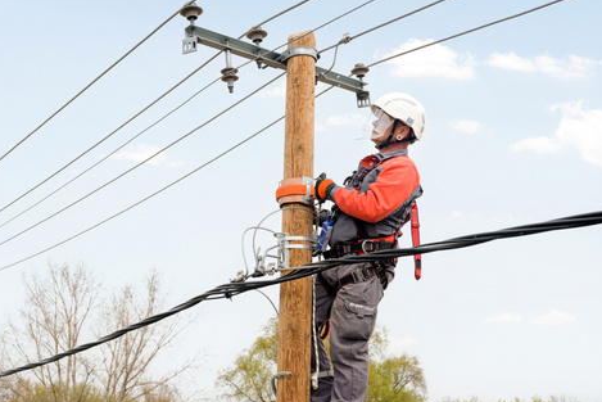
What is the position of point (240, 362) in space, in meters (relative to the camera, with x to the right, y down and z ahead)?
(-2.80, 7.51, 33.19)

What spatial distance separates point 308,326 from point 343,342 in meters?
0.32

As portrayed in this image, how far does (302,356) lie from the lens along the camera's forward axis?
468 cm

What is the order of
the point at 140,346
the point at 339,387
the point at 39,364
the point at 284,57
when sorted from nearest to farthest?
the point at 339,387, the point at 284,57, the point at 39,364, the point at 140,346

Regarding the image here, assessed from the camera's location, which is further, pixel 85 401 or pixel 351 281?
pixel 85 401

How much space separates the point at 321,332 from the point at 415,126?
1.57m

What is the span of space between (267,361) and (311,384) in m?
28.6

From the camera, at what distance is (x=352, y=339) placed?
451 cm

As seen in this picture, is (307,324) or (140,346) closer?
(307,324)

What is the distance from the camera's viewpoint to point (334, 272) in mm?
4691

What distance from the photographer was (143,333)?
88.8 feet

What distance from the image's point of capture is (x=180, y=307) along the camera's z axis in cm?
547

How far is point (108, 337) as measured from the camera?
630cm

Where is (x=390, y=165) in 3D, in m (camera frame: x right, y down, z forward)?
(0.59, -0.24, 4.70)

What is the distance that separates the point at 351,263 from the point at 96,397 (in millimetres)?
26604

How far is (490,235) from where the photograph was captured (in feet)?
11.3

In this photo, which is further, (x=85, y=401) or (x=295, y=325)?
(x=85, y=401)

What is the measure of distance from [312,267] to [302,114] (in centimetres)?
130

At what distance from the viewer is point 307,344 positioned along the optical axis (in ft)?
15.4

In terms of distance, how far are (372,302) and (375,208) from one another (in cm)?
60

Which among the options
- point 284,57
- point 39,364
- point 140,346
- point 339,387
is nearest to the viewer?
point 339,387

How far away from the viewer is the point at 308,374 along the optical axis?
4.68 metres

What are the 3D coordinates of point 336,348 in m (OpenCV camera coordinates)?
(0.23, 0.93, 4.53)
